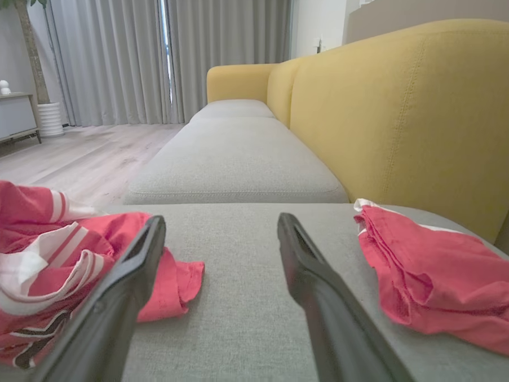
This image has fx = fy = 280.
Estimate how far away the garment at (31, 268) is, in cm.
23.6
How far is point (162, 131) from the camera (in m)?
3.277
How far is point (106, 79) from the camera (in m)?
3.612
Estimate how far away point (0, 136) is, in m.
2.354
